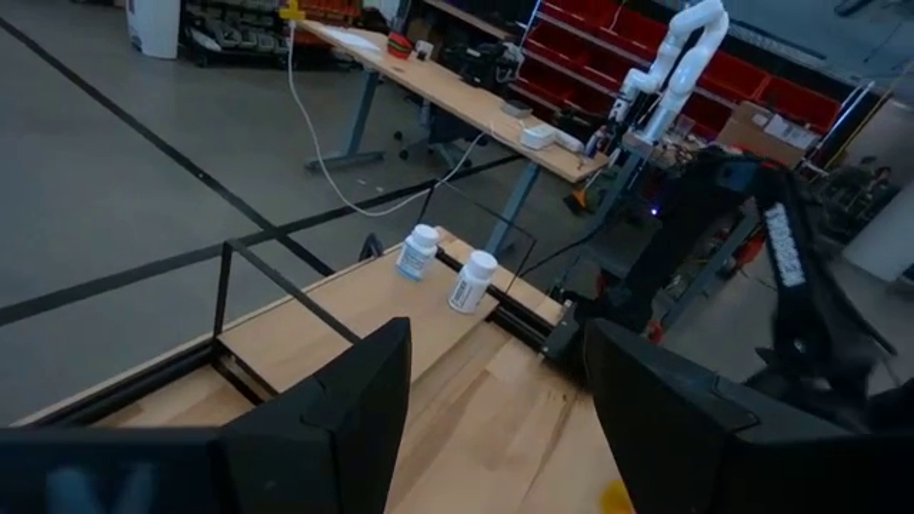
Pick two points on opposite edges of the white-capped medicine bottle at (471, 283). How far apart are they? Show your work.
Real size ~ 10.1 cm
Edges: (458, 311), (487, 253)
Size in pixels = sqrt((487 - 458)**2 + (311 - 253)**2) = 65 px
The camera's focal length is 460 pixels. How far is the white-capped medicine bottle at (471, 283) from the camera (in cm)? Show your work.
Depth = focal length * real size / size in pixels = 460 * 10.1 / 65 = 71.5 cm
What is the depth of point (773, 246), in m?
0.49
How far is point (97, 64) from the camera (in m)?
2.96
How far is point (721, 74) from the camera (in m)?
4.30
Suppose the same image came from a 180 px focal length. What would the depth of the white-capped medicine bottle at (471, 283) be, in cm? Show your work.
Depth = focal length * real size / size in pixels = 180 * 10.1 / 65 = 28.0 cm
